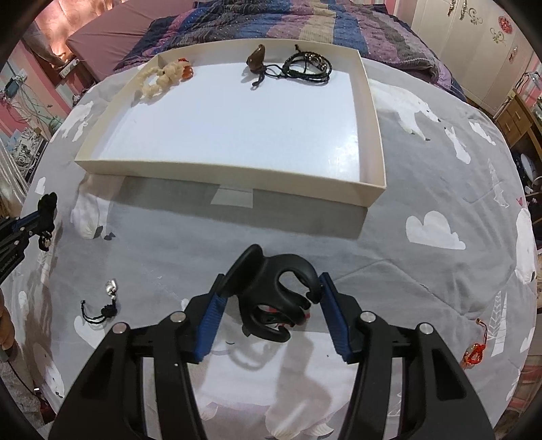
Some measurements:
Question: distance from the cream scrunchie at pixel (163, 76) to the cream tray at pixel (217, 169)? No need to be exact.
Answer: 22 cm.

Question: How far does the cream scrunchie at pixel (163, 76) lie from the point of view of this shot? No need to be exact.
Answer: 21 cm.

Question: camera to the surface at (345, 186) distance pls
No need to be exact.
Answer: 14 cm.

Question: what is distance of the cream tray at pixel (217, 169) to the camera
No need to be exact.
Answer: 15 cm.

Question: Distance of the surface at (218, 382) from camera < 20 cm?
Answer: Yes.

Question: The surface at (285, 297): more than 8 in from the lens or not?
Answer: No.

